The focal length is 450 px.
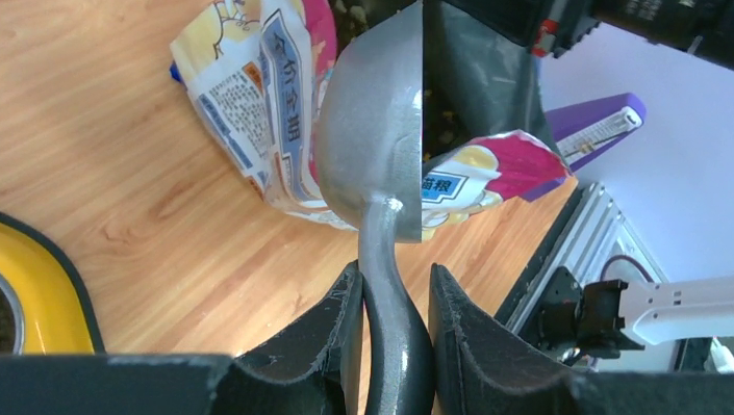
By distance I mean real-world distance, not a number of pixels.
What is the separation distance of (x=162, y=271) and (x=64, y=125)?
0.508 feet

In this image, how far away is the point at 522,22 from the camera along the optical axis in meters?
0.257

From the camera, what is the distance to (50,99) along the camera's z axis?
1.374 ft

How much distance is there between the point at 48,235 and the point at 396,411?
1.309 ft

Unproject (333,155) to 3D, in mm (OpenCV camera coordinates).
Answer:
(-12, -18, 162)

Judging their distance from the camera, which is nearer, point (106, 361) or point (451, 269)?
point (106, 361)

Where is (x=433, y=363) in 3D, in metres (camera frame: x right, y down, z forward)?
(0.017, 0.039, 0.111)

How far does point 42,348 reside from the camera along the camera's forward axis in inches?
13.18

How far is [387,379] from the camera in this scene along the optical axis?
0.104 m

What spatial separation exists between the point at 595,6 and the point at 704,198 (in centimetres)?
64.4

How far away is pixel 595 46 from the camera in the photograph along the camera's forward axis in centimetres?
66.1

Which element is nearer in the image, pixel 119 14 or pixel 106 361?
pixel 106 361

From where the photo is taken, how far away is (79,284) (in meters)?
0.387

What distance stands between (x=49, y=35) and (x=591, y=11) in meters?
0.456

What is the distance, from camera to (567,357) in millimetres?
594

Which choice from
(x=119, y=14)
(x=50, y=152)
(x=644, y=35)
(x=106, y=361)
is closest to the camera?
(x=106, y=361)

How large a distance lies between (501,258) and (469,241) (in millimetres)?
62

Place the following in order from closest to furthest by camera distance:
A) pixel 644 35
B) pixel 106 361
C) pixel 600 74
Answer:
pixel 106 361, pixel 644 35, pixel 600 74

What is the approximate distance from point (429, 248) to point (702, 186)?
0.481 m

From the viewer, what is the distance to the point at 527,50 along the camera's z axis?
24.9cm

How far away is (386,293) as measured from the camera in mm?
122

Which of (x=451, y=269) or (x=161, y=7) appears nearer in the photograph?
(x=161, y=7)

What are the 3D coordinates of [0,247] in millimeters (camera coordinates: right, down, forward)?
(-266, 29, 346)
